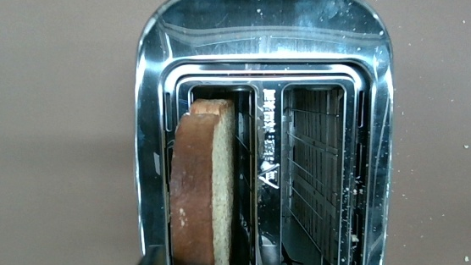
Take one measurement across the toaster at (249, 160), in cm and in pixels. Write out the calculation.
Actual size ~ 15.1 cm
Edge pixels: (136, 160), (390, 160)
Apparent size = 390 - 136 = 254 px
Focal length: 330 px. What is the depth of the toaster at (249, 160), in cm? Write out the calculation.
Depth = focal length * actual size / apparent size = 330 * 15.1 / 254 = 19.6 cm
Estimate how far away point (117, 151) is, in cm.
36.5
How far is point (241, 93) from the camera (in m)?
0.191
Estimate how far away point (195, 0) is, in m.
0.175
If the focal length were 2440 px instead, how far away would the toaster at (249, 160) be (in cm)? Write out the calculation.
Depth = focal length * actual size / apparent size = 2440 * 15.1 / 254 = 145.1 cm
